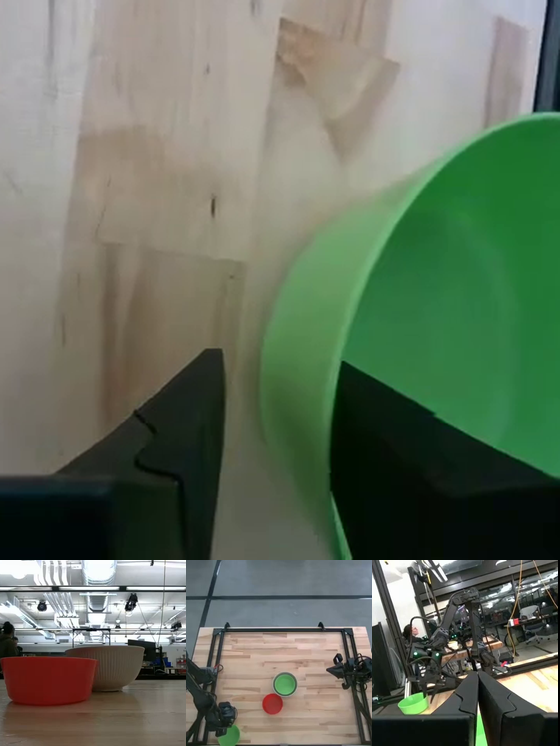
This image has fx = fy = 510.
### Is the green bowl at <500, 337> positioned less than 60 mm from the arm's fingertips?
Nope.

